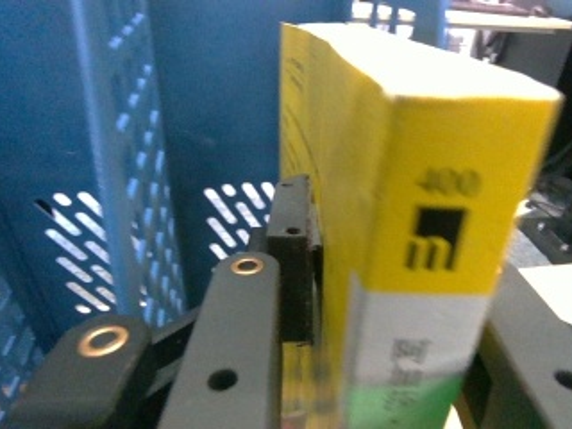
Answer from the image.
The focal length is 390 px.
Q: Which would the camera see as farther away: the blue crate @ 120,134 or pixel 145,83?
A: pixel 145,83
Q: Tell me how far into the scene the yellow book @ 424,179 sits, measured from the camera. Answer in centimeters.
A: ~4.3 cm
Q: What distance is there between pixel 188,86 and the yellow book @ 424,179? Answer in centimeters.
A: ~16.4 cm
